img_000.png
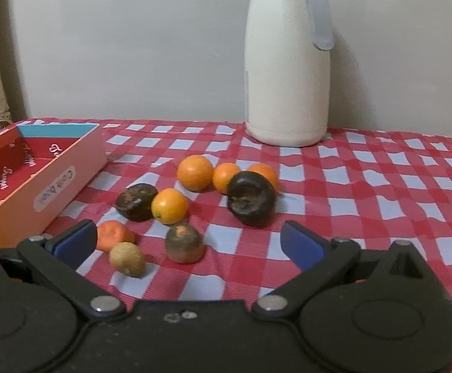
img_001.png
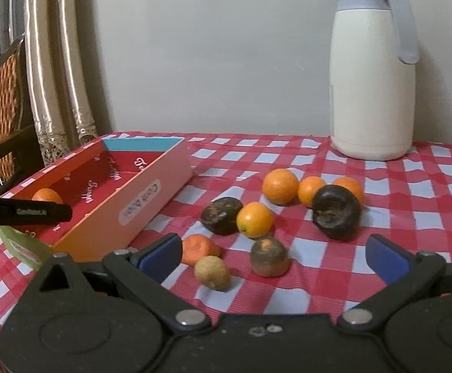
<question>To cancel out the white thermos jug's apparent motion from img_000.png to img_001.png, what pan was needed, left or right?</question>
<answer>right</answer>
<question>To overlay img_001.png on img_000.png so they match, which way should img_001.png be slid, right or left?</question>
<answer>left</answer>
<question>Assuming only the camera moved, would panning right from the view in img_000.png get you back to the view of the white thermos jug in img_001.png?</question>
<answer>no</answer>
